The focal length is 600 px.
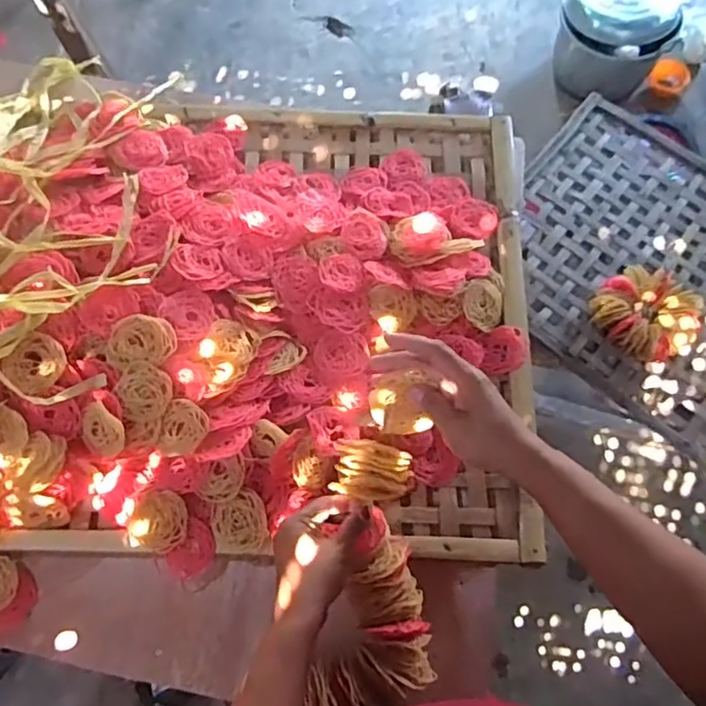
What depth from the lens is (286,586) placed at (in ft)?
1.534

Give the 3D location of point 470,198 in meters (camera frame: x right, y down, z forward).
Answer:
(0.155, -0.204, 0.846)

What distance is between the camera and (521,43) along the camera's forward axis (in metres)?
2.102

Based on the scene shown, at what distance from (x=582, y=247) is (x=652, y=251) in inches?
5.48

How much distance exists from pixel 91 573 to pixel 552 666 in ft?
3.581

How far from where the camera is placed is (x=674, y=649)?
1.413 feet

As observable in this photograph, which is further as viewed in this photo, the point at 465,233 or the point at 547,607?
the point at 547,607

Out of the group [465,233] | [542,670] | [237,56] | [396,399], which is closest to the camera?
[396,399]

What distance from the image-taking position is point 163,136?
2.724 ft

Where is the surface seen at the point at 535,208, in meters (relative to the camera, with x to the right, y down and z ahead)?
(0.397, -0.313, 1.393)

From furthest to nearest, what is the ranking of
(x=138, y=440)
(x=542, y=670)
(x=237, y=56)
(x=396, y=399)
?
(x=237, y=56) > (x=542, y=670) > (x=138, y=440) > (x=396, y=399)

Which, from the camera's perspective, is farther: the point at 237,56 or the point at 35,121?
the point at 237,56

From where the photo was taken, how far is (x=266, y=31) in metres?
2.106

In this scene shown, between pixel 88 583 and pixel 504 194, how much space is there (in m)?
0.718

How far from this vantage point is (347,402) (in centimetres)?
68.7

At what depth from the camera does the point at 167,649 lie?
0.611 meters

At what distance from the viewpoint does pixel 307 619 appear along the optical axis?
45.0cm

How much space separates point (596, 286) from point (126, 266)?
38.71 inches

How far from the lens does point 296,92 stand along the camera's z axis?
200.2 centimetres

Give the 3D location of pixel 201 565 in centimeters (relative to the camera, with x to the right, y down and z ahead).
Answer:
(-16.8, 23.5, 63.9)

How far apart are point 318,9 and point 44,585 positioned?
2.079 meters

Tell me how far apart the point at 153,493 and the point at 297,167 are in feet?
1.607

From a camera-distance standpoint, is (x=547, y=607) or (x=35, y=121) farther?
(x=547, y=607)
